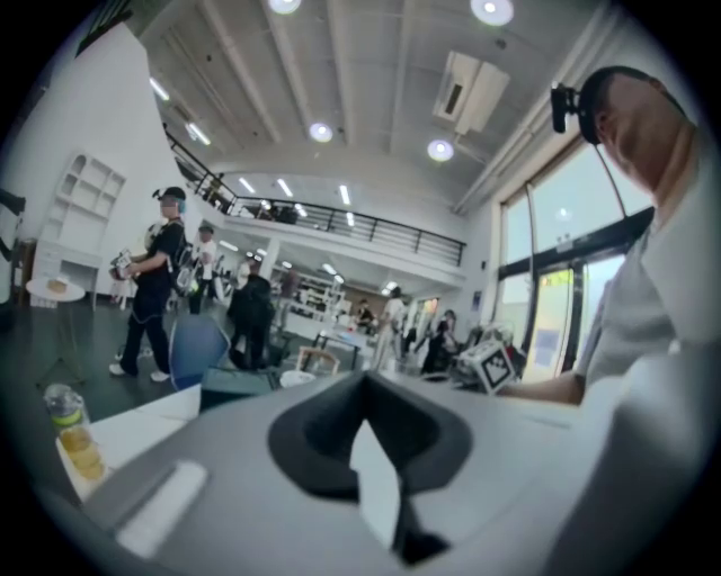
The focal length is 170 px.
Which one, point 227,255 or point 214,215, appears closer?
point 214,215

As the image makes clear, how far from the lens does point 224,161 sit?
5.000 m

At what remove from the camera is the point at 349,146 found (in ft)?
15.130

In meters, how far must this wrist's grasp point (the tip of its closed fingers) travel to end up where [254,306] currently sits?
1.455

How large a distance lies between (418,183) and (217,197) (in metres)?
6.333

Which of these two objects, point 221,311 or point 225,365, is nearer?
point 225,365

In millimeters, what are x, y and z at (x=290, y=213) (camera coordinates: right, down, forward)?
(-2314, -2369, 4972)

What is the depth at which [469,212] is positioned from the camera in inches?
162.86

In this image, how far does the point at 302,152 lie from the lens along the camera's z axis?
15.568ft

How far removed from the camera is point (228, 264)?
249.65 inches

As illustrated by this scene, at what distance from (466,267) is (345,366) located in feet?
12.075

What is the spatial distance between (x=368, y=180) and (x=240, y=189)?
23.751ft

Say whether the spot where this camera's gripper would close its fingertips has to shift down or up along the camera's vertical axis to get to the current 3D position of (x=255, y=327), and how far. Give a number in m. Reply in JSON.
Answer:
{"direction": "down", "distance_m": 0.299}

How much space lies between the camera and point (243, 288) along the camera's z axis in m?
1.267

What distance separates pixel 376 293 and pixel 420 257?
301.5cm

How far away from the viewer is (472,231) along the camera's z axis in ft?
12.791

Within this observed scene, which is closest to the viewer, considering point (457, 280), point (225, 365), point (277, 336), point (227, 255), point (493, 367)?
point (493, 367)

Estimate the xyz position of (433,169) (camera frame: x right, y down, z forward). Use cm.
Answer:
(214.1, -355.1, 430.7)

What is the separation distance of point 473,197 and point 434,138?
6.007ft

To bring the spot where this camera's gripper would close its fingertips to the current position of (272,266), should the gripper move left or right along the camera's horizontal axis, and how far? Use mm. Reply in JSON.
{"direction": "left", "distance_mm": 2438}

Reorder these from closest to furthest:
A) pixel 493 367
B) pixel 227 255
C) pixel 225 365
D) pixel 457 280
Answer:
pixel 493 367
pixel 225 365
pixel 457 280
pixel 227 255

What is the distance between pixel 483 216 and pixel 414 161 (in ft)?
8.712

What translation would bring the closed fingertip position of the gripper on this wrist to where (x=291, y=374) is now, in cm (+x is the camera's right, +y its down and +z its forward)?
(-60.0, 68.0, 115.8)

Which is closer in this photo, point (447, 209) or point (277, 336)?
point (277, 336)

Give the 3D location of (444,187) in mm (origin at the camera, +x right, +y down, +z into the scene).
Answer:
(2443, -2961, 4338)

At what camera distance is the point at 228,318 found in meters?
3.369

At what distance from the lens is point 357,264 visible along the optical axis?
6.533m
